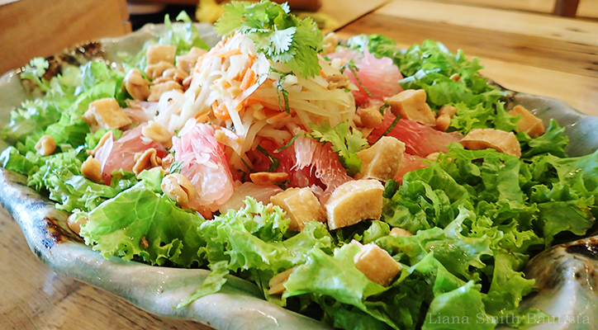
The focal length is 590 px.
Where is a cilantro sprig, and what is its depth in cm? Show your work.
Pixel: (342, 143)
Edge pixels: (312, 124), (360, 161)
Apparent size = sqrt((360 - 312)^2 + (161 - 124)^2) = 61 px
True size ≈ 2.9 cm
Distance from the camera = focal length * true size / apparent size = 590 * 2.9 / 61 = 28.0 cm
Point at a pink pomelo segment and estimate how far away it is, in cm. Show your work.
Pixel: (203, 166)
Edge pixels: (189, 120), (217, 209)
Apparent size = sqrt((217 - 189)^2 + (209 - 120)^2) = 93 px
True size ≈ 4.4 cm
Distance from the camera = focal length * true size / apparent size = 590 * 4.4 / 93 = 27.9 cm
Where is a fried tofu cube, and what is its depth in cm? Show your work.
Pixel: (492, 141)
Edge pixels: (464, 137), (520, 146)
Apparent size = sqrt((520 - 464)^2 + (146 - 137)^2) = 57 px
True size ≈ 2.9 cm
Distance from the camera = focal length * true size / apparent size = 590 * 2.9 / 57 = 30.0 cm
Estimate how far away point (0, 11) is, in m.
0.424
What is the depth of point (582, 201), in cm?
26.8
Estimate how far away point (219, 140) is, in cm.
28.5
